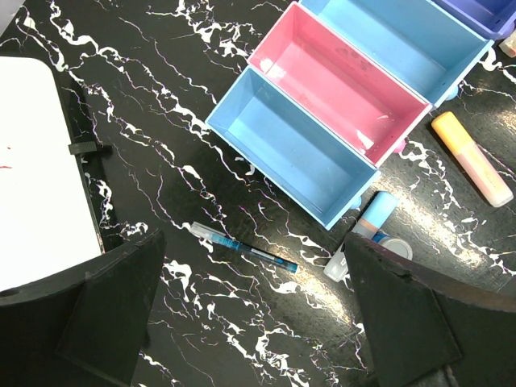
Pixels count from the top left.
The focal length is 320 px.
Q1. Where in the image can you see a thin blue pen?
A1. <246, 248>

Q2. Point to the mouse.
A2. no mouse in view

